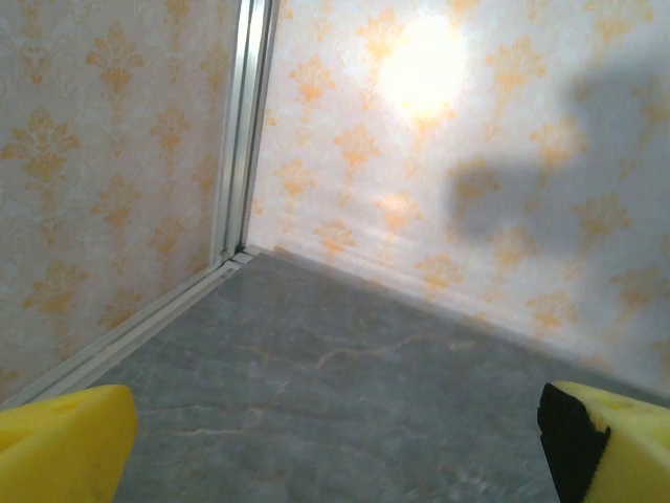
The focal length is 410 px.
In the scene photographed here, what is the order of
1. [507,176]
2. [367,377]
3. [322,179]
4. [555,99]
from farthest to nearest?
[322,179] → [507,176] → [555,99] → [367,377]

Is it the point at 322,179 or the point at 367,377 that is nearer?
the point at 367,377

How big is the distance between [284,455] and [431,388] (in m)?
0.159

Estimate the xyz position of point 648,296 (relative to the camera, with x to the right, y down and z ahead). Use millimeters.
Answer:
(357, 49, 457)

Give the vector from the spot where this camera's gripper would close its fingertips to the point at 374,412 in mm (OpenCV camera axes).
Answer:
(36, 99, 251)

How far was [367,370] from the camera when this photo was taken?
0.389 metres

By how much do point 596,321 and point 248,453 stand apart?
16.75 inches

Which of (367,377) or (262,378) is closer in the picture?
(262,378)

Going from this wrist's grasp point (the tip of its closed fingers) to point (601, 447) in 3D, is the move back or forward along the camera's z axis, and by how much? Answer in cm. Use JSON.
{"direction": "back", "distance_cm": 2.1}

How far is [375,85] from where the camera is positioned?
474 mm

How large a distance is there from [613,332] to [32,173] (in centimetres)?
60.1

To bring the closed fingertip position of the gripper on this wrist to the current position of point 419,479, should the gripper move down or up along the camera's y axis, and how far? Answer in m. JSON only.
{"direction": "down", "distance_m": 0.130}

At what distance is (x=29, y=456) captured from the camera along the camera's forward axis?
65 mm

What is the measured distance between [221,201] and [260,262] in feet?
0.328

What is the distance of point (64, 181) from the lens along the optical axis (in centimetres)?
32.2

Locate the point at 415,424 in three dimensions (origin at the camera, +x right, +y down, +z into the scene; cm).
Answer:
(7.1, 14.3, 34.1)

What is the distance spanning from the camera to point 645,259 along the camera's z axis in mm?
446

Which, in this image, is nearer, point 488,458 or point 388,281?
point 488,458

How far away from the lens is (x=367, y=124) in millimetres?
492

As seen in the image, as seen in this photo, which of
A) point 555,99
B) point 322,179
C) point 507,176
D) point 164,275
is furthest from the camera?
point 322,179

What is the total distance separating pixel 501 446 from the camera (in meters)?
0.339

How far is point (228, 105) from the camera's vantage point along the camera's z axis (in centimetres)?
49.7

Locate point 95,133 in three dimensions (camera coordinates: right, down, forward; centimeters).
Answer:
(-19.3, -9.8, 33.6)

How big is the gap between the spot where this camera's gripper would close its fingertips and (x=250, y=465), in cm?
22.2

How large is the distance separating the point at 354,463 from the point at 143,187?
32.0 cm

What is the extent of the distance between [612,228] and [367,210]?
275 mm

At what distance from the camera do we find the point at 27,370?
1.133 feet
